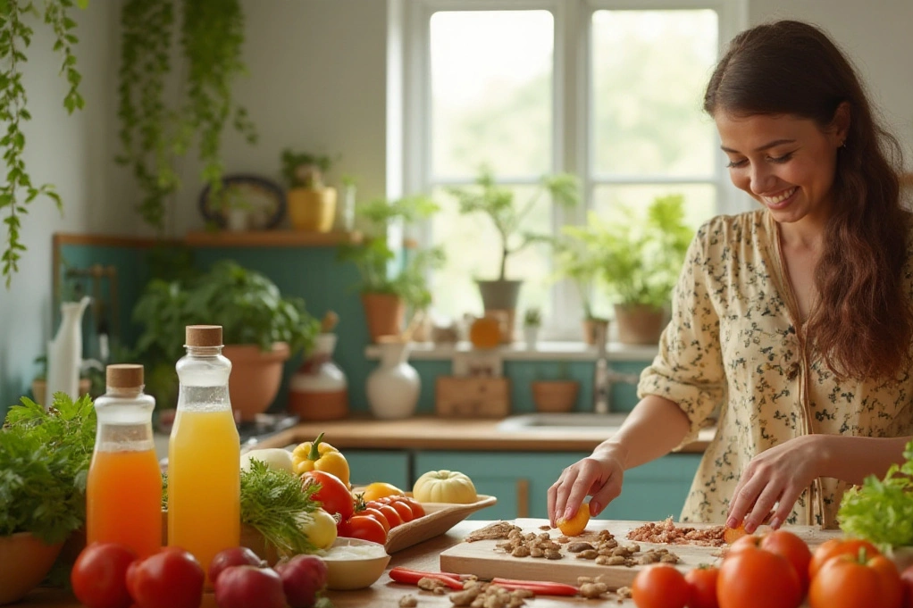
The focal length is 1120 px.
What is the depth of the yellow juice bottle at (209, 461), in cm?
137.8
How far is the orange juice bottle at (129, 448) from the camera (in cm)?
134.4
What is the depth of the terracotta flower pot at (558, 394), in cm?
394.9
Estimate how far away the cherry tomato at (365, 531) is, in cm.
157.1
